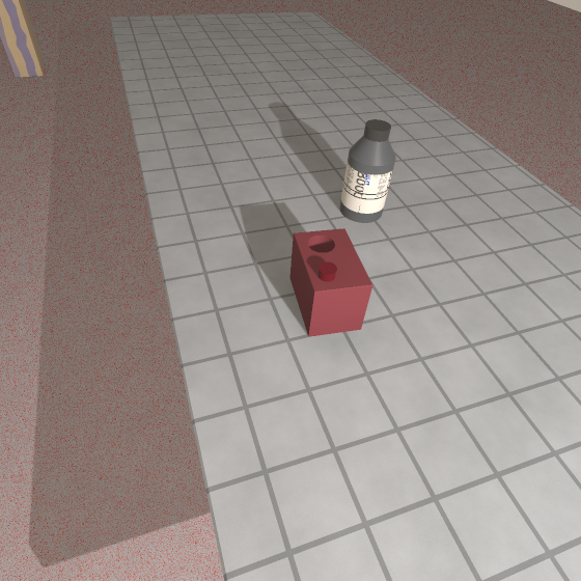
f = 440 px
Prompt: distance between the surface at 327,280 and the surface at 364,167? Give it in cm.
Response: 19.0

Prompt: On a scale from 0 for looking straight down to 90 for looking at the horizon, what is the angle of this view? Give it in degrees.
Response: 45

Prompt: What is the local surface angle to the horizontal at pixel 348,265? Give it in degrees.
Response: 0

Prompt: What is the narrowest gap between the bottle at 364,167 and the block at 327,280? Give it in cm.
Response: 10.4

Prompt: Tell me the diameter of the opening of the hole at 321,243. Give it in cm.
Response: 2.8

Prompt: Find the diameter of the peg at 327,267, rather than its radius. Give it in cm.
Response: 1.7

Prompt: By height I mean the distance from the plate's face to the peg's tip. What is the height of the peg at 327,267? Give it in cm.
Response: 0.9

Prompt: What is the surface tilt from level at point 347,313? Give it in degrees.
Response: 90

